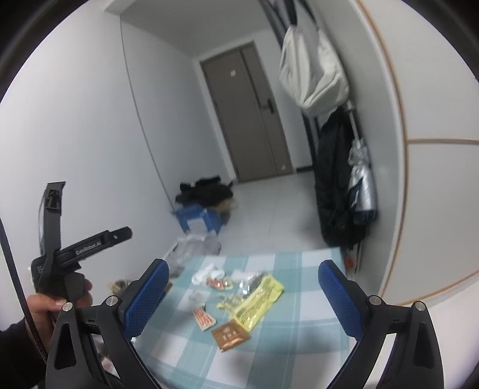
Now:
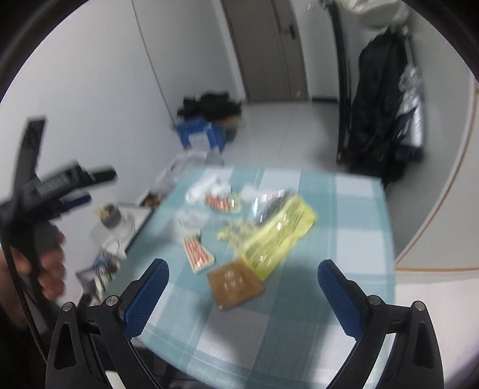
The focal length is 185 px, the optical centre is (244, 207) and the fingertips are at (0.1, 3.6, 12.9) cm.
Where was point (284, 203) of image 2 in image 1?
[261, 281]
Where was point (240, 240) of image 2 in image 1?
[232, 307]
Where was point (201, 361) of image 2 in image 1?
[209, 386]
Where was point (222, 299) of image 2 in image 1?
[222, 345]
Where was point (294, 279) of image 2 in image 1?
[270, 329]
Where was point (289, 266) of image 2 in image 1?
[266, 321]
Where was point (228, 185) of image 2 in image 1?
[223, 271]
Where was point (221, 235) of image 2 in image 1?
[219, 305]
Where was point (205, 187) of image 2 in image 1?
[205, 273]
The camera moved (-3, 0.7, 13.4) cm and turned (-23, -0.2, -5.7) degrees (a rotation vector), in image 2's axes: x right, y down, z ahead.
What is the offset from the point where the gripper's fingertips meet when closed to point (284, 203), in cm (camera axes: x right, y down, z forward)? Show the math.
In image 1: (261, 281)
Lens distortion: small
Corrected for the turn = (261, 281) rotated by (23, 0.2, 5.7) degrees = (257, 204)
Disparity in x = 257 - 284 = -27 px
Pixels from centre = 257 - 244 = 13 px
Depth = (focal length · move right - pixels from centre · move ahead) / disparity = (185 · (-3) - 13 · 13.4) / (-27) = (-555 - 174.2) / (-27) = -729.2 / (-27) = 27.0 cm
Right of the camera ≈ 6.0 cm
Down from the camera ≈ -0.6 cm
Offset = (right, down, depth) - fingertips = (6.0, -0.6, 27.0) - (0.1, 3.6, 12.9) = (5.9, -4.2, 14.1) cm
If I closed now, would that point be between the fingertips? no
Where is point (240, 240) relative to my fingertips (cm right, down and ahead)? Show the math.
In image 1: (232, 307)
Lens distortion: too large to triangulate
Depth by eye ≈ 25.6 cm
Right of the camera = (x - centre x) · depth / focal length = (240 - 244) · 25.6 / 185 = -0.6 cm
Down from the camera = (y - centre y) · depth / focal length = (240 - 207) · 25.6 / 185 = 4.6 cm
Offset = (right, down, depth) - fingertips = (-0.6, 4.6, 25.6) - (0.1, 3.6, 12.9) = (-0.7, 1.0, 12.7) cm
If I closed now, would that point be between the fingertips? no
